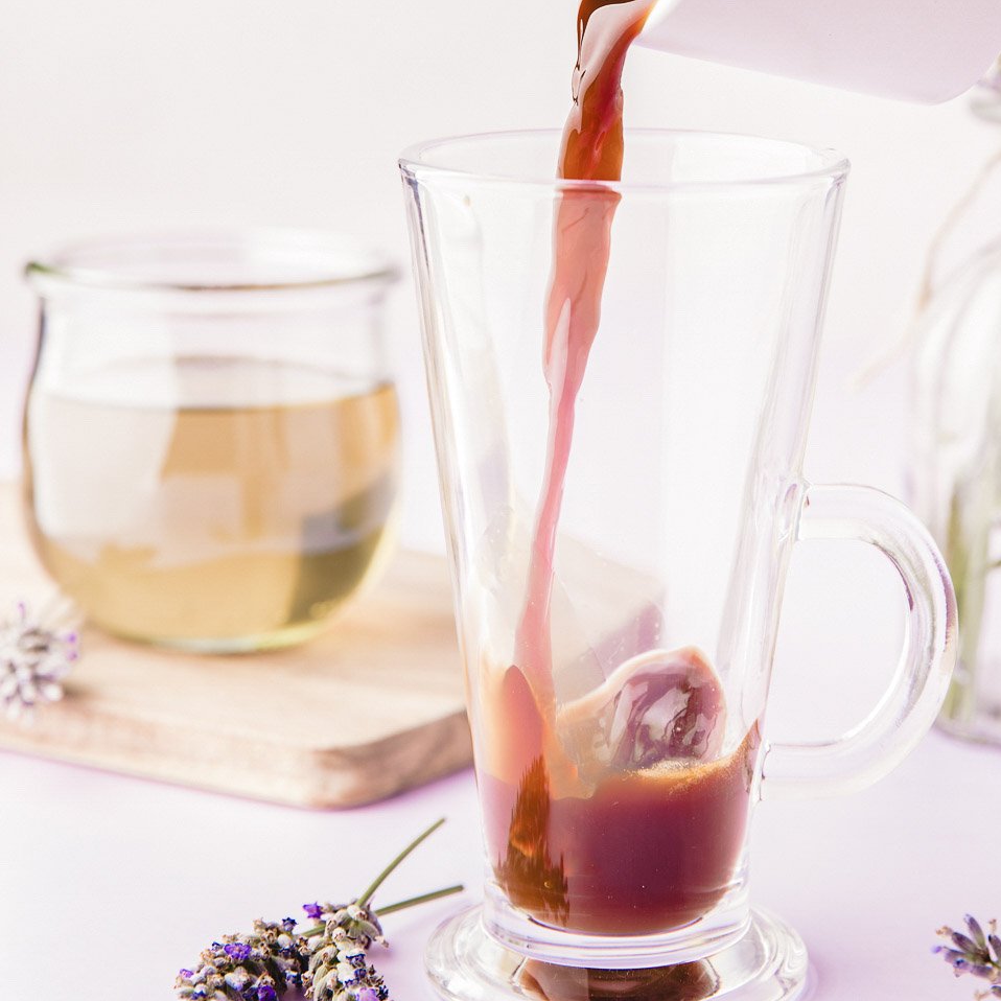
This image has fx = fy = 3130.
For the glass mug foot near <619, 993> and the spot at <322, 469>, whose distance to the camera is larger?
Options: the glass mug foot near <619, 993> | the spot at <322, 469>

the spot at <322, 469>

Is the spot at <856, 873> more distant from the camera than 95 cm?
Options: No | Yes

No

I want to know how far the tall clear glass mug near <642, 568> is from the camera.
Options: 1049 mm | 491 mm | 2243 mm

491 mm

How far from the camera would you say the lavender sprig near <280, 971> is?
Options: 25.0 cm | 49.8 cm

49.8 cm

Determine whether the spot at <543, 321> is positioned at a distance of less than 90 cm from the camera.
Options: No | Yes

Yes

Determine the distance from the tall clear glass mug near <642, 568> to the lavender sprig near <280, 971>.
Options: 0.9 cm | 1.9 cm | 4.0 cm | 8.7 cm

8.7 cm

